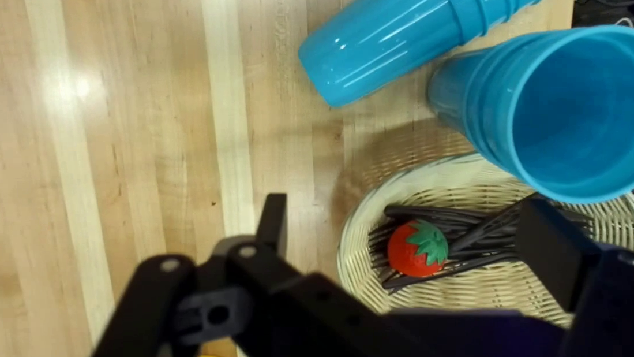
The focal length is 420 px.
- Test: the strawberry at x=417, y=244 width greater than 4 in?
= no
